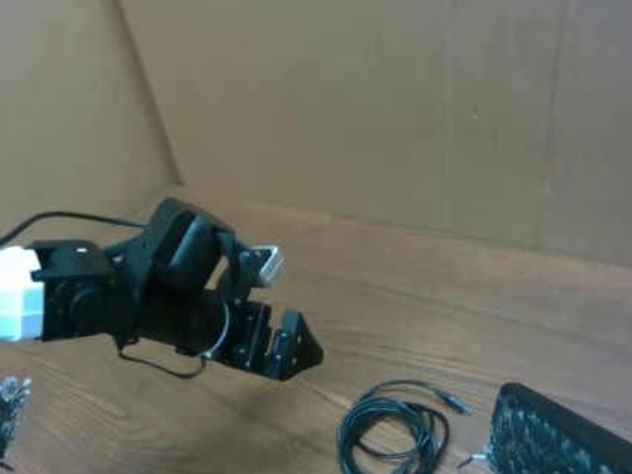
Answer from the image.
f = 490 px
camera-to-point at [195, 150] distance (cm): 113.4
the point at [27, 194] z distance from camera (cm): 96.0
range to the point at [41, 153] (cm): 97.1
